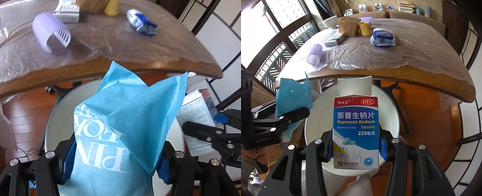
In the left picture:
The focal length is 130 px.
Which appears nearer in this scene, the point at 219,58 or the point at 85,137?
the point at 85,137

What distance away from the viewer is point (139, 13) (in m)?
0.25

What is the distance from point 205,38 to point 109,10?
1.10 metres

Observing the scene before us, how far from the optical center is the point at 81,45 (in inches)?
6.63

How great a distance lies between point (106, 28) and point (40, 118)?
0.91 m

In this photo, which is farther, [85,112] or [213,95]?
[213,95]

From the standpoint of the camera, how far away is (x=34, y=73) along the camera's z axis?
4.90 inches

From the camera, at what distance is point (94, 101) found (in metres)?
0.10

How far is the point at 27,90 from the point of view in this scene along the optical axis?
0.375 feet

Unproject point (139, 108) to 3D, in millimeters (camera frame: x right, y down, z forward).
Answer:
(12, 7, 84)

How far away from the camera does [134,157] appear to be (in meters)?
0.08

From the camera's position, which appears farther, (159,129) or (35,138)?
(35,138)

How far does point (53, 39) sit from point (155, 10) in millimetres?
408

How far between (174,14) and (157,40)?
168.4 centimetres

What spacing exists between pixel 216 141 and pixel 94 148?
140 mm

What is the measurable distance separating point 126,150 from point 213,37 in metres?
1.26

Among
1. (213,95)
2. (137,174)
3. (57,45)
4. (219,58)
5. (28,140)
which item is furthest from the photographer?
(213,95)

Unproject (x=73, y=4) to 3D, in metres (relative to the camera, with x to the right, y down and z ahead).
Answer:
(-0.097, -0.203, 0.212)

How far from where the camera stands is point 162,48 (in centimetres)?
22.8

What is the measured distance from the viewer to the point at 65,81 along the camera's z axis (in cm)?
13.5

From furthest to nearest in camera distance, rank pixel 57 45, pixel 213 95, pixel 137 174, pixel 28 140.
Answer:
pixel 213 95, pixel 28 140, pixel 57 45, pixel 137 174

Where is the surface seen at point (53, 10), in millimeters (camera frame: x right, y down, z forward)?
(-149, -200, 213)

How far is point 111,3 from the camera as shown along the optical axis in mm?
220
